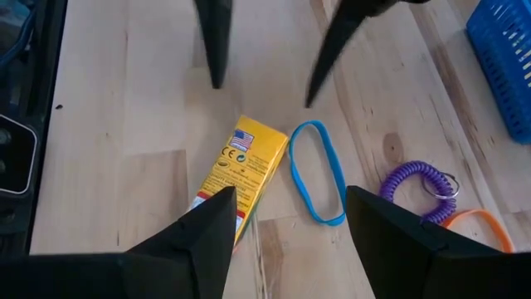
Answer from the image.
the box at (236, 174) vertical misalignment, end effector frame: 2.1 centimetres down
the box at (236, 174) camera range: 17.4 centimetres
